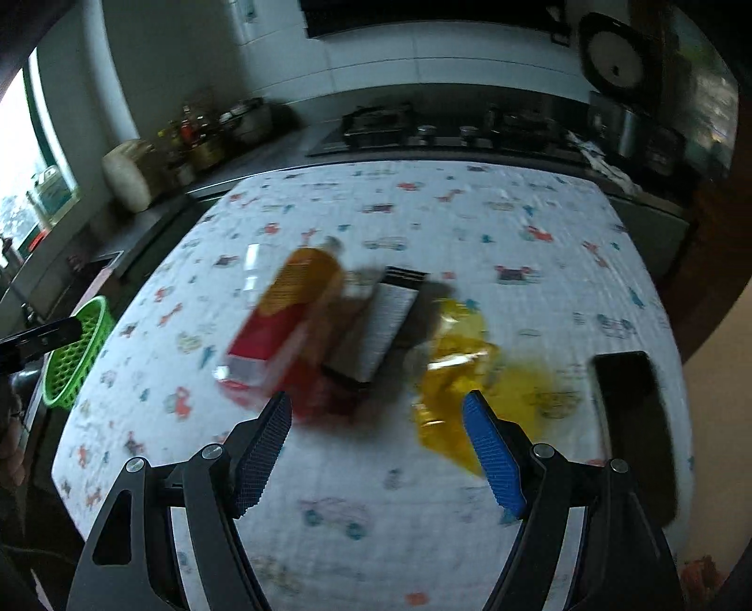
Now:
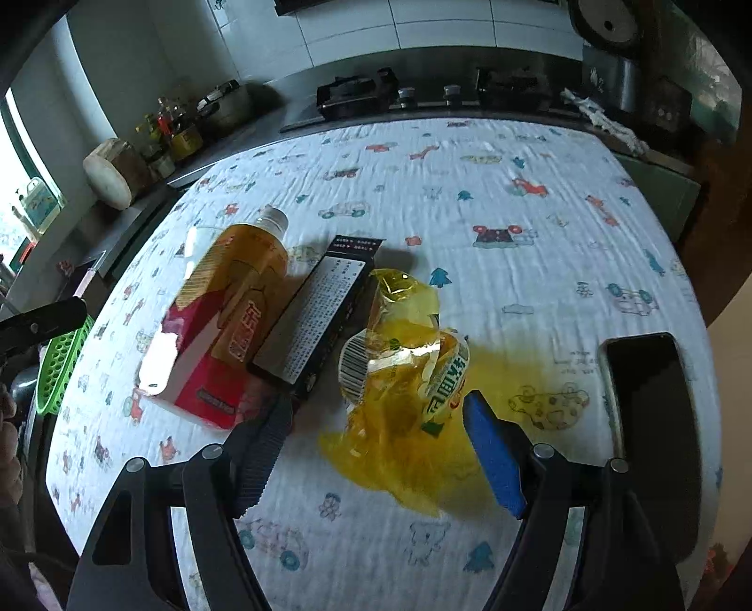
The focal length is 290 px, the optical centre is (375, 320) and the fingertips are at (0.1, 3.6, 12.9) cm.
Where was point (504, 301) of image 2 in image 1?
[518, 326]
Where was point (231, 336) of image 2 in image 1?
[311, 342]
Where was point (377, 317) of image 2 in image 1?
[441, 332]
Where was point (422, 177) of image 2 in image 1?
[450, 219]
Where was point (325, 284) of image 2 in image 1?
[383, 305]
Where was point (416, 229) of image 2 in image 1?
[449, 265]
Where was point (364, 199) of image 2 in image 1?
[402, 235]
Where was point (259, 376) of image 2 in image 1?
[329, 376]
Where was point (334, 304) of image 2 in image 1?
[394, 322]
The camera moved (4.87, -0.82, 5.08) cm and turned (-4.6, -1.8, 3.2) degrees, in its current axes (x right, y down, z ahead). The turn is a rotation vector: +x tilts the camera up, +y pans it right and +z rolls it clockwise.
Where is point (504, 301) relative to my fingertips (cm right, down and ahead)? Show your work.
Same point in image 1: (518, 326)
Lens distortion: too large to triangulate
Depth by eye ≈ 18.1 cm
Right of the camera ≈ 8.7 cm
Down from the camera ≈ -1.3 cm
From the fingertips = (right, down, depth) - fingertips = (8.7, -1.3, 18.1) - (0.1, 3.6, 12.9) = (8.6, -4.9, 5.2) cm
Between the fingers? no
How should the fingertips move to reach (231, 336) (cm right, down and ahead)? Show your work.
Same point in image 1: (311, 342)
Lens distortion: too large to triangulate
Depth by eye ≈ 16.2 cm
Right of the camera ≈ -8.8 cm
Down from the camera ≈ 1.0 cm
From the fingertips = (right, down, depth) - fingertips = (-8.8, 1.0, 16.2) - (0.1, 3.6, 12.9) = (-8.9, -2.6, 3.3) cm
Between the fingers? no
